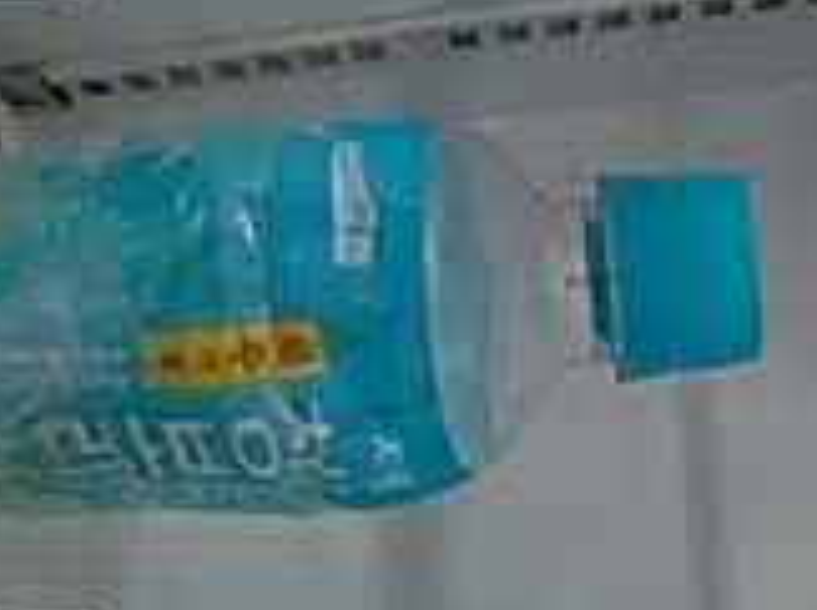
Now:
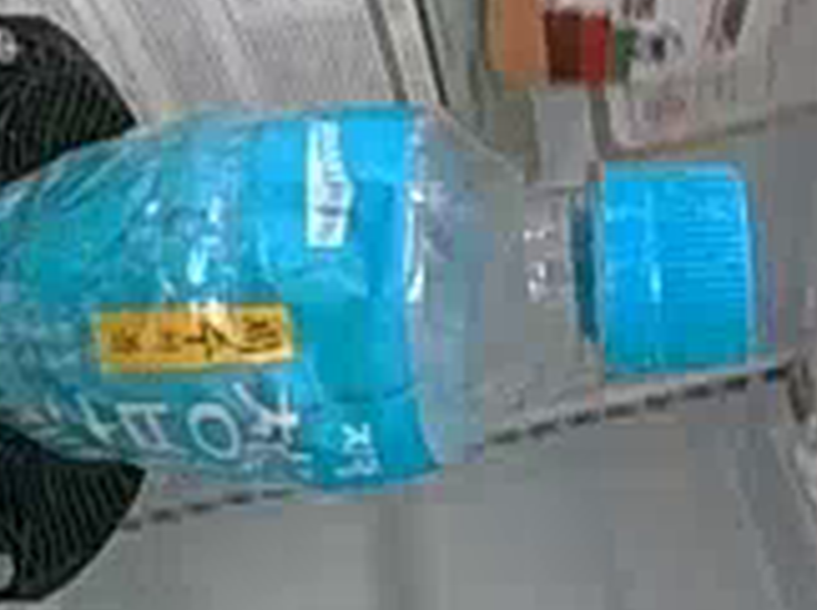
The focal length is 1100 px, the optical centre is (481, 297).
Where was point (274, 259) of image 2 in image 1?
moved
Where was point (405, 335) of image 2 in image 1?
moved
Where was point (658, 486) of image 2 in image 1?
[752, 121]
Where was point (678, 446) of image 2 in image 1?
[787, 75]
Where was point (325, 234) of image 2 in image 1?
moved
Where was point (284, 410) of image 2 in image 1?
moved
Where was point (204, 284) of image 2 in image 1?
moved
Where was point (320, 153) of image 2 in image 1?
moved
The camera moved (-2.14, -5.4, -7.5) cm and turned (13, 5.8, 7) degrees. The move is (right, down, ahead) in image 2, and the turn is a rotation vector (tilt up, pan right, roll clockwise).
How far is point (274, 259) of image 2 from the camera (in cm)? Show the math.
Same point in image 1: it moved, so can't triangulate
Estimated depth: about 10.7 cm
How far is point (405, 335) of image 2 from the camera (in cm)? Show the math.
Same point in image 1: it moved, so can't triangulate
Estimated depth: about 10.6 cm
